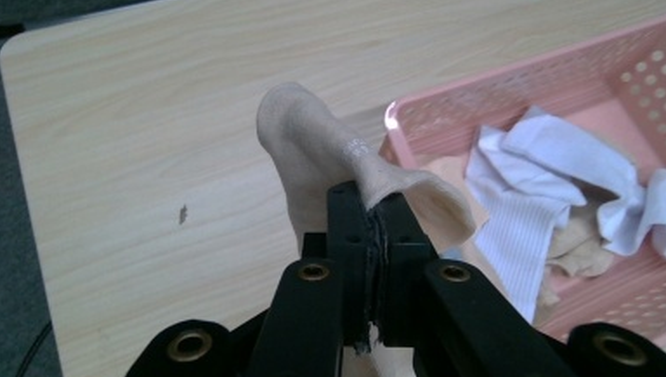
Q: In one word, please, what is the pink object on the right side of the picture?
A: Basket
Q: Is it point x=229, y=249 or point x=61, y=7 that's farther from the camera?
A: Point x=61, y=7.
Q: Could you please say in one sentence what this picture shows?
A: A black gripper is holding a beige sock above a light wooden table, beside a pink plastic basket with more socks or cloth items in it.
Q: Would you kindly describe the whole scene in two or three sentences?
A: The view looks down past a black gripper that is pinching a beige sock over a pale wood-grain table. To the right is a pink plastic basket with holes in its sides, holding white or pale blue and beige fabric items. The table has a small dark mark on its surface, and a dark floor is visible at the left edge.
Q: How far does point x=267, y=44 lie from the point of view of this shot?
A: Approximately 14.7 inches.
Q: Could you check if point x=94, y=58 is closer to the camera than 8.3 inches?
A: No
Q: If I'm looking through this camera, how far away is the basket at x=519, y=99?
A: 13.9 inches from the camera.
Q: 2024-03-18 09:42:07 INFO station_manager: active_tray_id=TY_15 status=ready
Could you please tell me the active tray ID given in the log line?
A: The active tray ID is TY_15.
